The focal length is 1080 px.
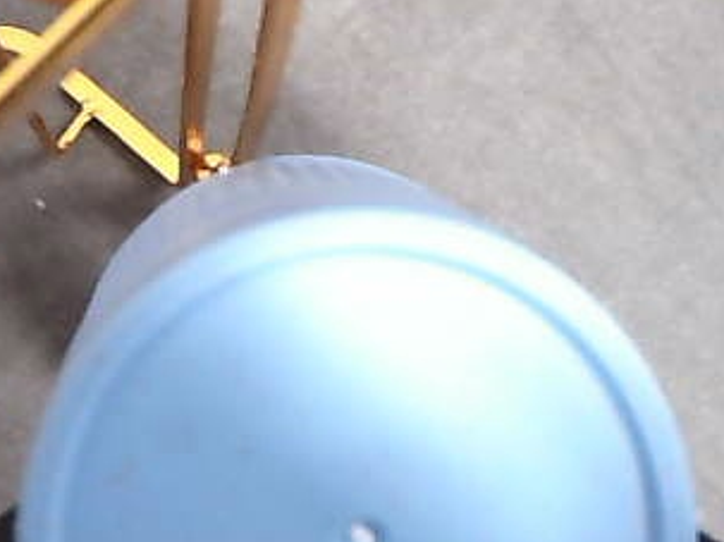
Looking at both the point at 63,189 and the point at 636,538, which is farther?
the point at 63,189

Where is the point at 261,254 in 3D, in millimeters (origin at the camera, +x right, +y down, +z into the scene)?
(-8, -1, 85)

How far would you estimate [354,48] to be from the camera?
0.27 metres

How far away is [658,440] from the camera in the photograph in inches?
3.57

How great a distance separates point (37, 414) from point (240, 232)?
0.17m

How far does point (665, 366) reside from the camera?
0.27m

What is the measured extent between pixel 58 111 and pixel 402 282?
0.19 meters

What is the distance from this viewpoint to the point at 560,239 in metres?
0.27

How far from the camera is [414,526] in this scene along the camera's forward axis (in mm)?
88

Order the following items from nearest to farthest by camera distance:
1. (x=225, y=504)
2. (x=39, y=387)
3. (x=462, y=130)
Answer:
(x=225, y=504) < (x=39, y=387) < (x=462, y=130)

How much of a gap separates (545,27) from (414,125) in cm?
4.4

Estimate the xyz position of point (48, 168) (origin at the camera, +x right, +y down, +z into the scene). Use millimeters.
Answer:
(-74, -24, 256)

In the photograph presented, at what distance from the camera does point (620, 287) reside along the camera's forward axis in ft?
0.89

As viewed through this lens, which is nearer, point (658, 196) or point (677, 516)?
point (677, 516)

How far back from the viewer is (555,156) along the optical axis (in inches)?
10.86

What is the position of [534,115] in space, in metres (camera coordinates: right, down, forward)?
(0.043, -0.039, 0.277)

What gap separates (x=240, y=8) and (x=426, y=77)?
4.9cm

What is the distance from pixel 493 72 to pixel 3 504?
6.21 inches

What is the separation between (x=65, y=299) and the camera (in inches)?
9.89

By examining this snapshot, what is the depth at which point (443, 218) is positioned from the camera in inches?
3.50

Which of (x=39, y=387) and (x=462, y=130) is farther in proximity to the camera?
(x=462, y=130)

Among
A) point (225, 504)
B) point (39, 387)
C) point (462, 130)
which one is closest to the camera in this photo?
point (225, 504)

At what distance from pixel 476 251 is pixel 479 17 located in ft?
0.67
